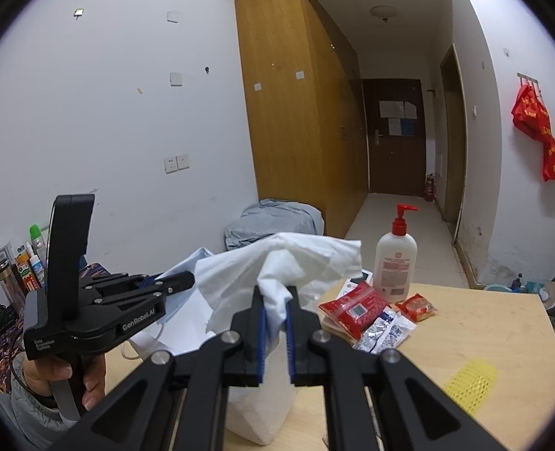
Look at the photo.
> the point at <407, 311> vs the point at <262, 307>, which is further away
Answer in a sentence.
Of the point at <407, 311> and the point at <262, 307>, the more distant from the viewpoint is the point at <407, 311>.
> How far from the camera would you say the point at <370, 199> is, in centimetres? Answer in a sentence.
In this image, the depth of the point at <370, 199> is roughly 351 cm.
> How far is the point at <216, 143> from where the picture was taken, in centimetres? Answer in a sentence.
The distance between the lens and the point at <216, 143> is 145 cm.
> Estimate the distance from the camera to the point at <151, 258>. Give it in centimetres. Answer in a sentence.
From the viewpoint of this photo, the point at <151, 258> is 110 cm away.
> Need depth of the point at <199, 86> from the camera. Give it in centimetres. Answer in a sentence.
From the viewpoint of this photo, the point at <199, 86> is 123 cm away.
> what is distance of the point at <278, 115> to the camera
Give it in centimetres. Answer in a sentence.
In camera coordinates, the point at <278, 115> has a depth of 158 cm.
